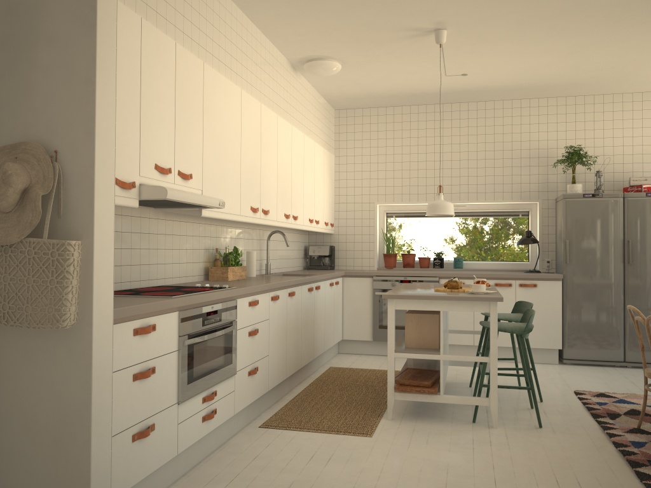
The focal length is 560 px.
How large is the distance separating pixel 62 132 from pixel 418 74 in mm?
4118

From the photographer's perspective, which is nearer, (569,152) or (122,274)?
(122,274)

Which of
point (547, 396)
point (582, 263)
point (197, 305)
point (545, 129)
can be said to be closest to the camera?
point (197, 305)

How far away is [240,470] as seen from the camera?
2.97 meters

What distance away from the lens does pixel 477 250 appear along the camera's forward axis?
667 cm

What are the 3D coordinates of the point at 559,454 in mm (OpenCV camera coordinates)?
(1342, 1231, 3238)

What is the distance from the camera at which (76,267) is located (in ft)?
6.60

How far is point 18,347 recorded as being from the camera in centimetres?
210

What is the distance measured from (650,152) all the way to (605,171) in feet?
1.57

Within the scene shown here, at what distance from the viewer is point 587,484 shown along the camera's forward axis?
2816 millimetres

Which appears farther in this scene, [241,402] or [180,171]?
[241,402]

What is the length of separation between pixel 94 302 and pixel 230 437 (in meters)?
1.76

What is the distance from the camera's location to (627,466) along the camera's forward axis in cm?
305

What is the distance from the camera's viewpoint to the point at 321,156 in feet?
20.6

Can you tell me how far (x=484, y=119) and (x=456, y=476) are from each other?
460 cm

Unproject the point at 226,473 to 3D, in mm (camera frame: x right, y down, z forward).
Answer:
(-517, 1215, 2927)

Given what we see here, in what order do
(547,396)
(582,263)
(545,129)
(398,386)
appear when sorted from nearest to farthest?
(398,386), (547,396), (582,263), (545,129)

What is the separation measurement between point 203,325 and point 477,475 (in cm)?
163

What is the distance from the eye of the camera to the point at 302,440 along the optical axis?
11.3 feet

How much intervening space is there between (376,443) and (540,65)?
3.80 meters

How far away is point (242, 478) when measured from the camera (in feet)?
9.42

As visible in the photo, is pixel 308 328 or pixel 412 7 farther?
pixel 308 328

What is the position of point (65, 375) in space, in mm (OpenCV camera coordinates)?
(-945, 493, 2052)
